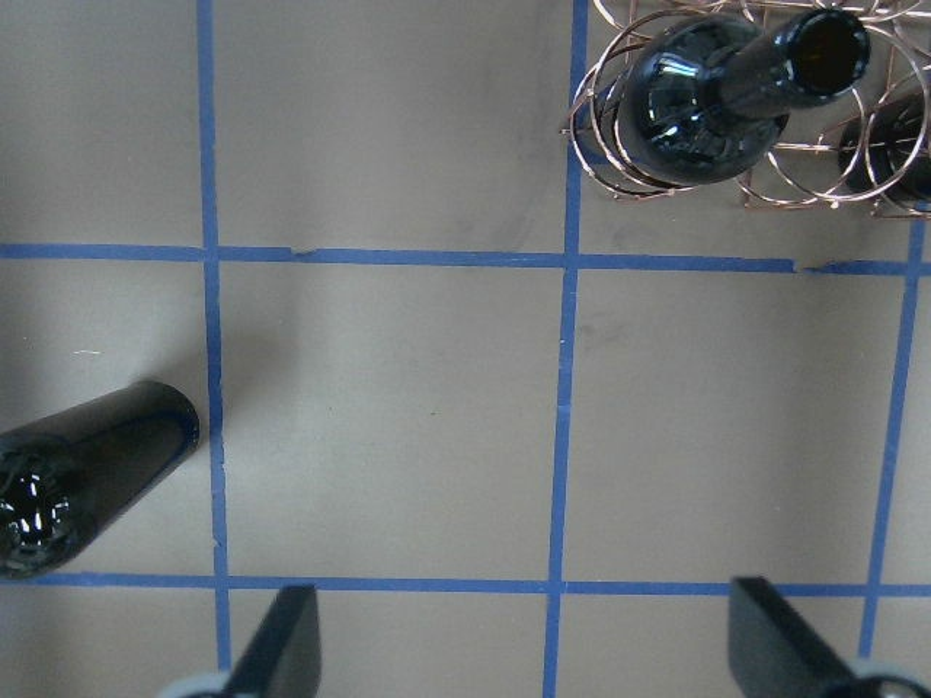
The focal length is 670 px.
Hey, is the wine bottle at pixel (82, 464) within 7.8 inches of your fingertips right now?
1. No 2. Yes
1
